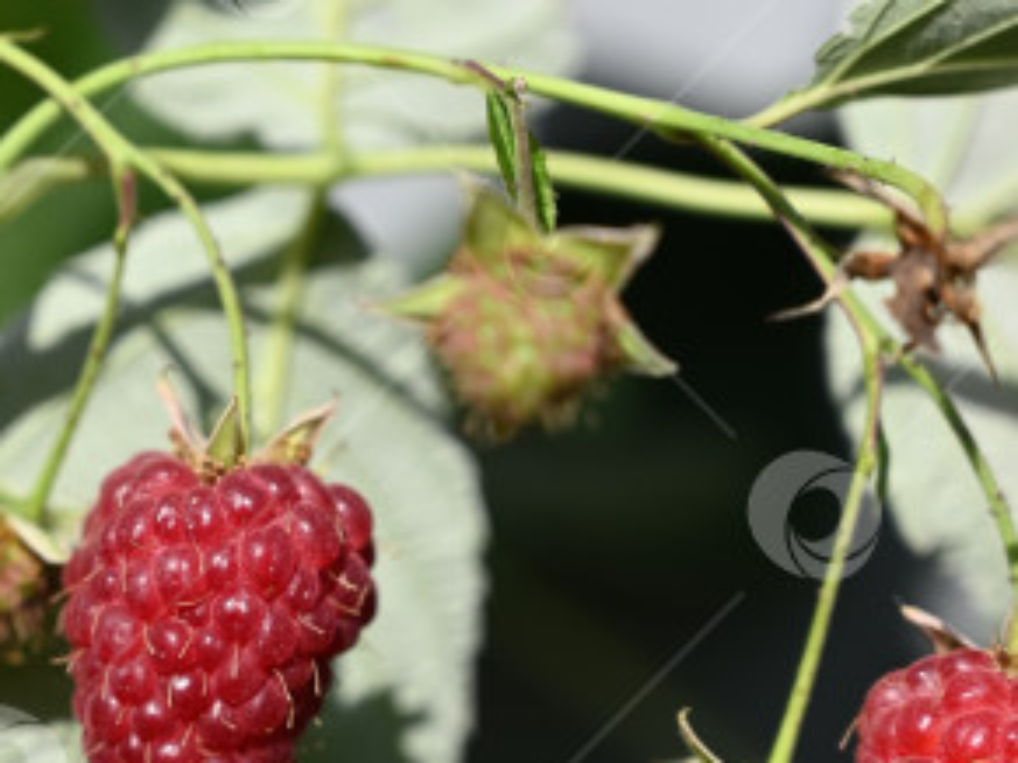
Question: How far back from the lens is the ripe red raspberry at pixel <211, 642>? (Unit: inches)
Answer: 8.7 inches

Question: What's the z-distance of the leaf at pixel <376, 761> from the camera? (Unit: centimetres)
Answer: 26.3 centimetres

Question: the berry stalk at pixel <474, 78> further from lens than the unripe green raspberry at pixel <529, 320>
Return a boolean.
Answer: false

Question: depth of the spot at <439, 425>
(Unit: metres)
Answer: 0.265 metres

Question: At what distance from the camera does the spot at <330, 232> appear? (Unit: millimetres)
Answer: 266 millimetres

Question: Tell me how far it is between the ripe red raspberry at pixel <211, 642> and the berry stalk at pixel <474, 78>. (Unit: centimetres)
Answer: 3.4 centimetres

